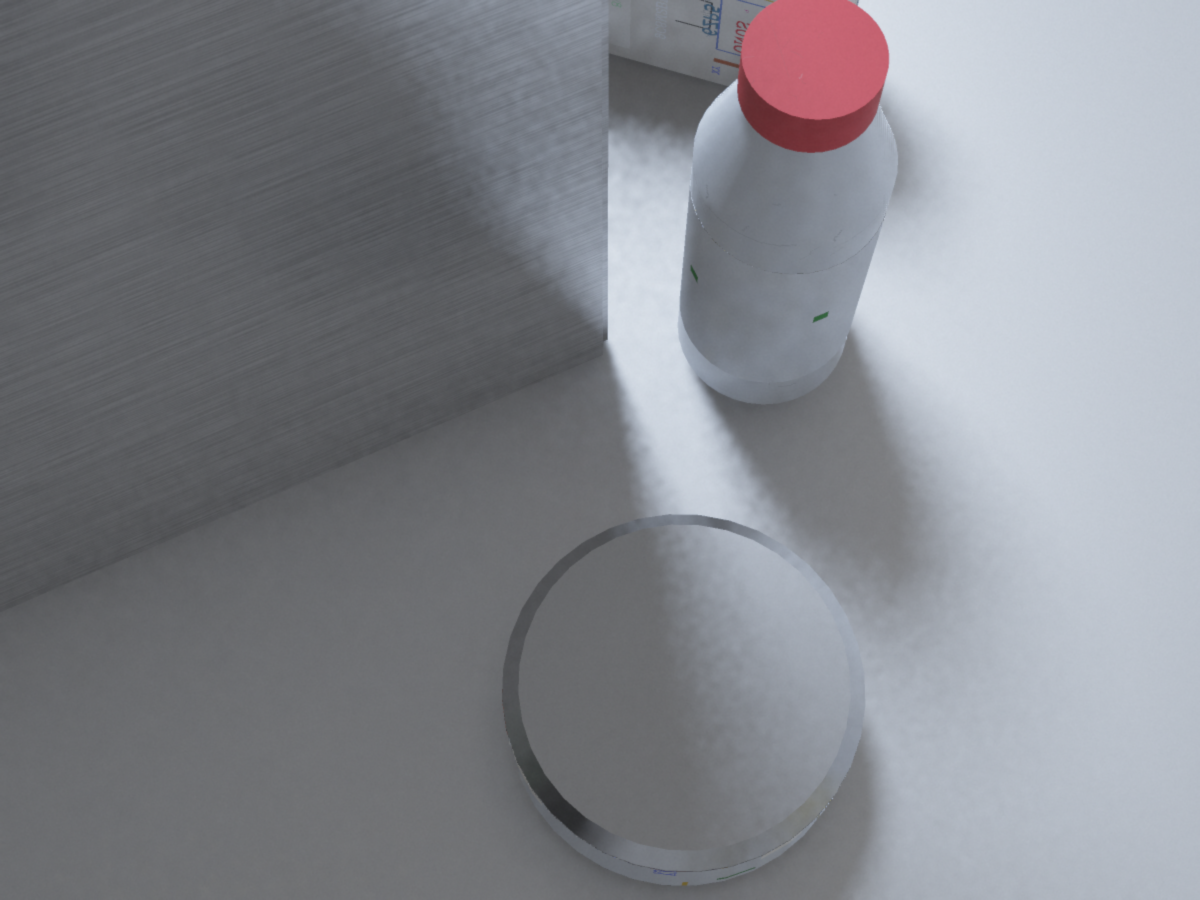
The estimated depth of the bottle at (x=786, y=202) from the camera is 14.7in.
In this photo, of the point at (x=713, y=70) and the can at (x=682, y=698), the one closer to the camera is the can at (x=682, y=698).
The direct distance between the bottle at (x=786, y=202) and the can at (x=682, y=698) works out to 4.6in.
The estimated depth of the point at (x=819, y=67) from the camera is 13.9in.
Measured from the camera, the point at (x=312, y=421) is 16.9in away.
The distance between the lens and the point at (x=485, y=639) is 17.5in.
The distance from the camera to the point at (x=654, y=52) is 19.6in.
